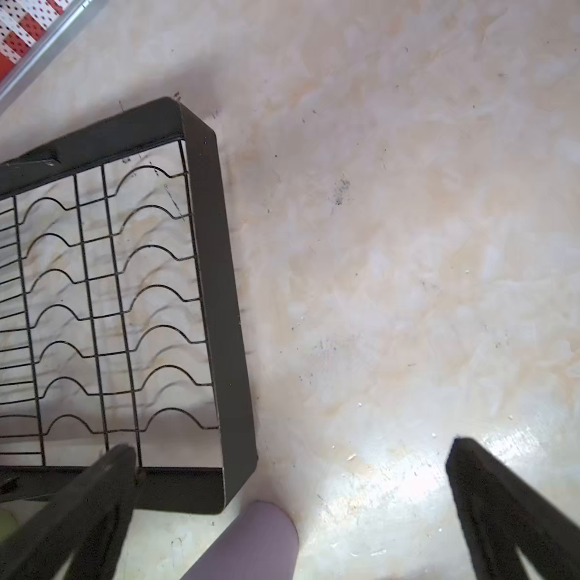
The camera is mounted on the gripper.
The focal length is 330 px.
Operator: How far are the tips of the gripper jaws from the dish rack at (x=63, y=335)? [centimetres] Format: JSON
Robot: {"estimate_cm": 34.8}
